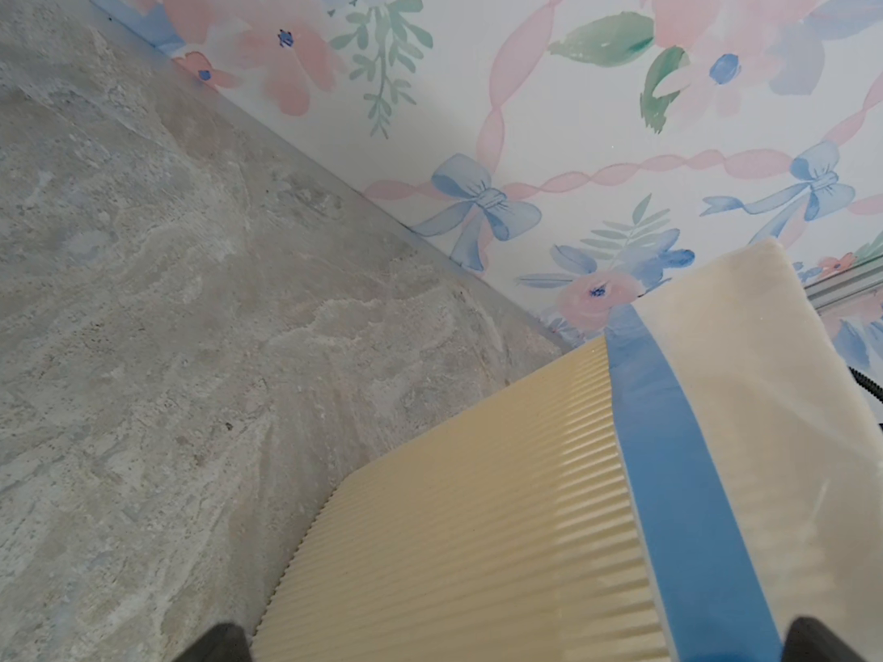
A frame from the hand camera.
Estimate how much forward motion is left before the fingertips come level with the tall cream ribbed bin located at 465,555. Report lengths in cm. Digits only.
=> 9.7
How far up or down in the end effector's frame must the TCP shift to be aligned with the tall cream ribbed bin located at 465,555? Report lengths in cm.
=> down: 8.6
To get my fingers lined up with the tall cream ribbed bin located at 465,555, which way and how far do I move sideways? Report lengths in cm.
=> left: 2.1
